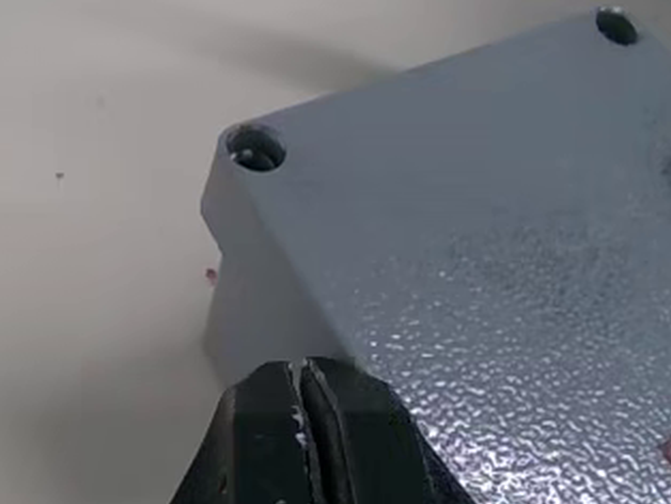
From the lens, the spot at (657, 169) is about 12.8 centimetres away.
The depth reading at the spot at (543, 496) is 9.7 centimetres.
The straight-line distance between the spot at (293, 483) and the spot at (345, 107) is 6.3 centimetres.
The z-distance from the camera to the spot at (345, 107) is 12.0 centimetres.
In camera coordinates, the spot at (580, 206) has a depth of 12.0 centimetres.
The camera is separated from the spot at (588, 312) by 11.2 centimetres.
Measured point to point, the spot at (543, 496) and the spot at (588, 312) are 2.6 centimetres apart.
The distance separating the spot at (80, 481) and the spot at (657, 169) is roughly 10.0 centimetres.
